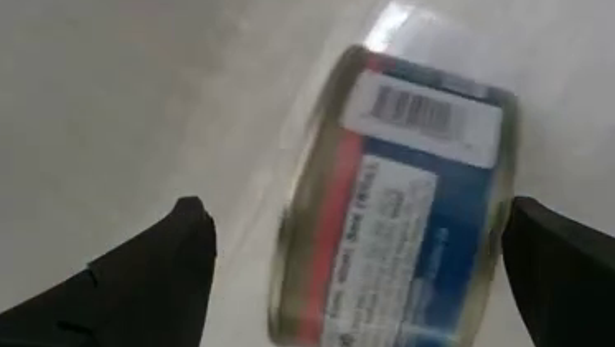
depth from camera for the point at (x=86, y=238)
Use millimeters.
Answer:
Approx. 238 mm.
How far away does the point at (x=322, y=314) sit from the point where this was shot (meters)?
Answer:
Approx. 0.113 m.
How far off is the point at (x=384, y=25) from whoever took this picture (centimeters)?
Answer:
Approx. 18.6 cm.
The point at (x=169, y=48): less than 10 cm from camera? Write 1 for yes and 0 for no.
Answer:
0
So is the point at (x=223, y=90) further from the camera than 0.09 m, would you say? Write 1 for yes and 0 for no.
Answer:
1
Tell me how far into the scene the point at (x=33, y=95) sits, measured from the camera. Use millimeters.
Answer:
Approx. 240 mm.
